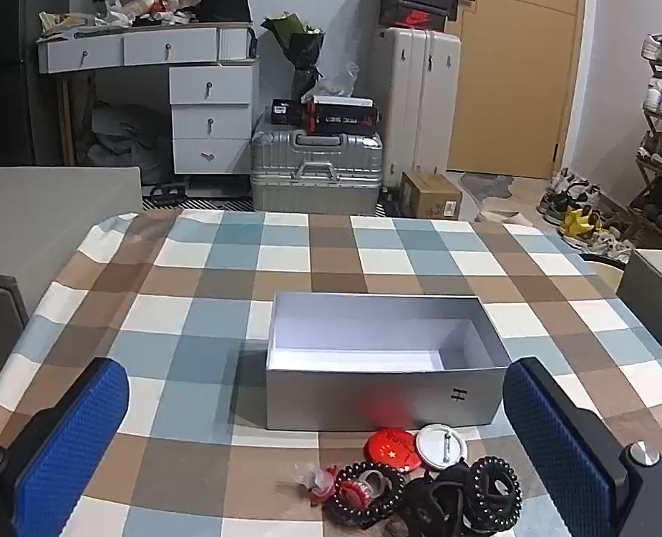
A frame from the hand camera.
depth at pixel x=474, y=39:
1974 mm
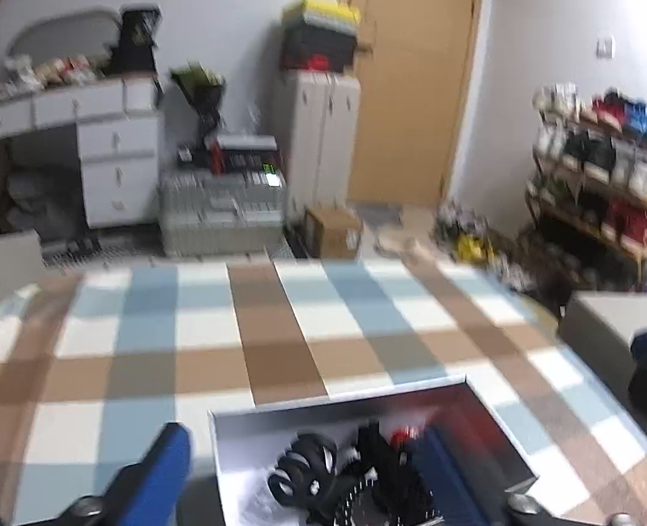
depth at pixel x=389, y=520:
200 mm
